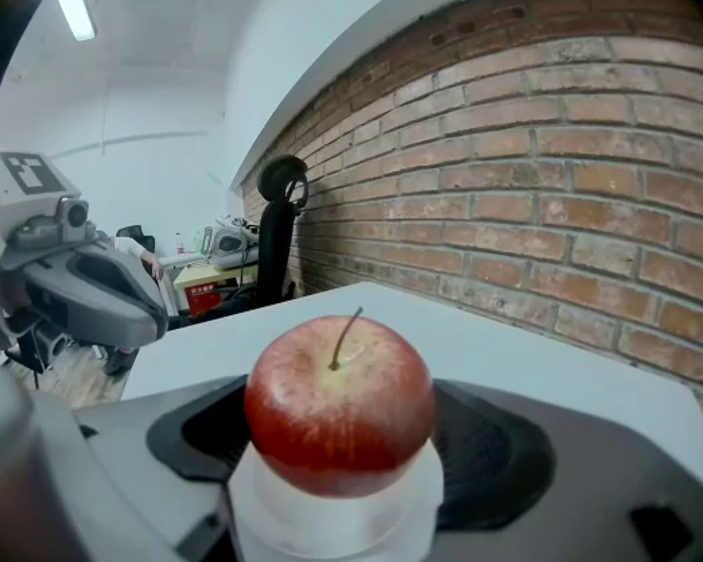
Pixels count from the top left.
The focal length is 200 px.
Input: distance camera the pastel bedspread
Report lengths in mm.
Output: Not in frame
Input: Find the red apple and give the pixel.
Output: (x=341, y=403)
